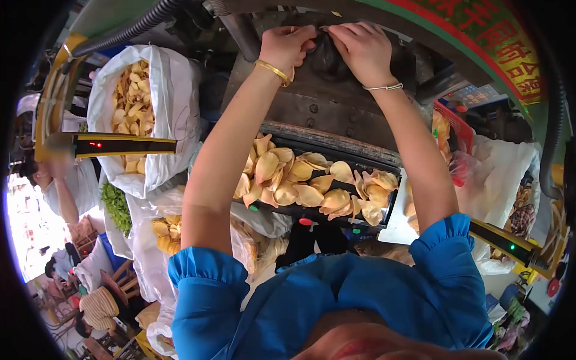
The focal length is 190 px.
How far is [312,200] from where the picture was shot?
0.503m

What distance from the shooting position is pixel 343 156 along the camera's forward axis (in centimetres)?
48.5

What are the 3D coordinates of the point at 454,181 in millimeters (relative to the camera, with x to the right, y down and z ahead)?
(591, 0, 464)

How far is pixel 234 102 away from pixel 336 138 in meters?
0.263

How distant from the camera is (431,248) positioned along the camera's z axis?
18.7 cm

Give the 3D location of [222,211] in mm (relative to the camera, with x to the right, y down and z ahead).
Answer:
(-91, 44, 245)

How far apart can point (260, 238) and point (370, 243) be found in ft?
1.947

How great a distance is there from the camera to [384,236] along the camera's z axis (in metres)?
0.547

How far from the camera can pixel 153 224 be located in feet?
2.246

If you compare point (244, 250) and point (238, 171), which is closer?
point (238, 171)

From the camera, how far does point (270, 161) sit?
470 mm

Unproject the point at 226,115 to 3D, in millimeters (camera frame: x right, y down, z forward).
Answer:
(-83, -87, 230)

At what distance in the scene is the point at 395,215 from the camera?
1.802 feet

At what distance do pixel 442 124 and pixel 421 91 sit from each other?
0.210 m

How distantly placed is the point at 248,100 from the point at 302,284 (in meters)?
0.245

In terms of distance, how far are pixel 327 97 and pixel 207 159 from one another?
27.2 centimetres

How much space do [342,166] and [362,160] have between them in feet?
0.200

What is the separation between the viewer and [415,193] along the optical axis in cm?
27.0

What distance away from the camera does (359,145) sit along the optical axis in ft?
1.361

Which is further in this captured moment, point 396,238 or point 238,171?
point 396,238
